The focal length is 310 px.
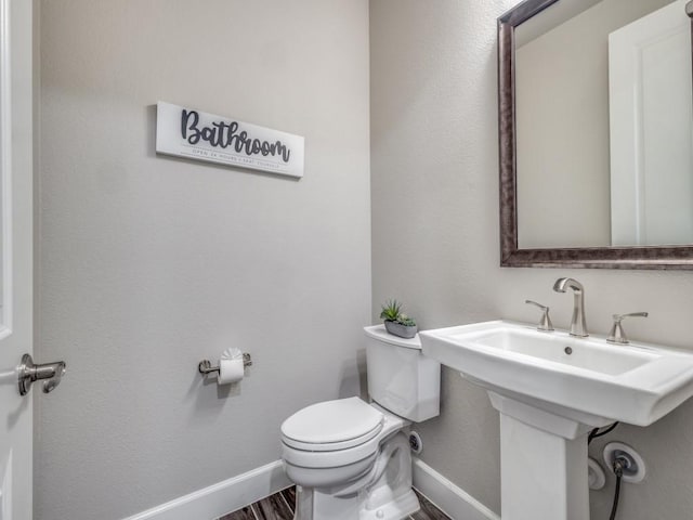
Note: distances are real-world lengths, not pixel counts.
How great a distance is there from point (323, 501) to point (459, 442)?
24.2 inches

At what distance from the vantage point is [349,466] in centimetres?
114

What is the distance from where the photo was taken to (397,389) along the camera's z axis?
1.37 m

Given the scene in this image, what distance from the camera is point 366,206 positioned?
6.06ft

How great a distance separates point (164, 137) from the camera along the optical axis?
1243 millimetres

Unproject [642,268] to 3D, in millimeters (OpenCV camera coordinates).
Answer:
(808, 22, 841)

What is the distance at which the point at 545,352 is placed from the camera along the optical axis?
3.10 feet

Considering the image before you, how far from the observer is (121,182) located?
1.19 m

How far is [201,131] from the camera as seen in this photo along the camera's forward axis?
1.32 meters

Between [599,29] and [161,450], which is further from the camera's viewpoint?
[161,450]

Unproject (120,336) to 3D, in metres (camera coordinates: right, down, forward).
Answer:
(-0.87, 0.29, 1.19)

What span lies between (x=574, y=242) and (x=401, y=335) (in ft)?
2.47

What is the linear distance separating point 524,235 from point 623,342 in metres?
0.44

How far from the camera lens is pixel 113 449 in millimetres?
1177

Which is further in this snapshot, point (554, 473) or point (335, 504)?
point (335, 504)

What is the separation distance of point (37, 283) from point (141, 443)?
0.71m

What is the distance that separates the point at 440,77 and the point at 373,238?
88 cm

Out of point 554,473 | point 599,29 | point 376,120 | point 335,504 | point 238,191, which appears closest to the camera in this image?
point 554,473

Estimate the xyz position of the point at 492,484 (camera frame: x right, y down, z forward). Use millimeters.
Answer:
(567, 875, 1199)

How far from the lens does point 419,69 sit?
153 centimetres

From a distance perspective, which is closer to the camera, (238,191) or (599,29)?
(599,29)

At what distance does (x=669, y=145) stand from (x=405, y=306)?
112cm

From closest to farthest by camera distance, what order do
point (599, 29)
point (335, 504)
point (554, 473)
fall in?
point (554, 473) < point (599, 29) < point (335, 504)
